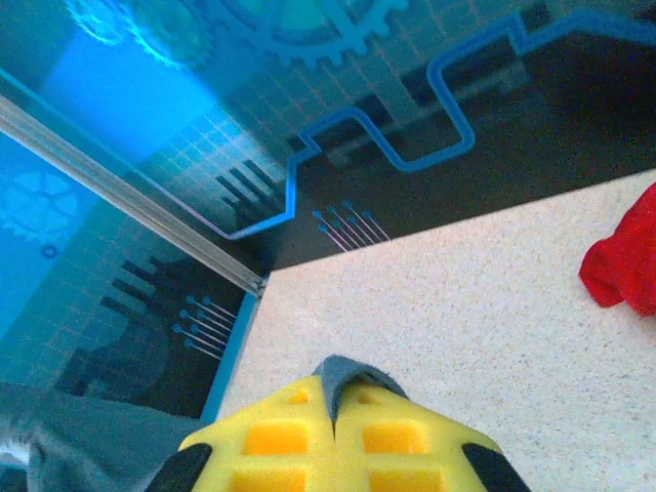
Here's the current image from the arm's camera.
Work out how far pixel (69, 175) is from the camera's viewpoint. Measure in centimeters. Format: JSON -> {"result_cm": 78.5}
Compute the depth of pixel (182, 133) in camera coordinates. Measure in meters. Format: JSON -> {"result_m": 0.688}
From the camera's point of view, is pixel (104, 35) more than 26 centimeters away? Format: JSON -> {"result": true}
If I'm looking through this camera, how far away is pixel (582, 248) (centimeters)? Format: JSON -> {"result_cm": 54.2}
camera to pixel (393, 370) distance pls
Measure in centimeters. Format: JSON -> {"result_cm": 62.7}
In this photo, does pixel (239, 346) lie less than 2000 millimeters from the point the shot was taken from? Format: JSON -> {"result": true}
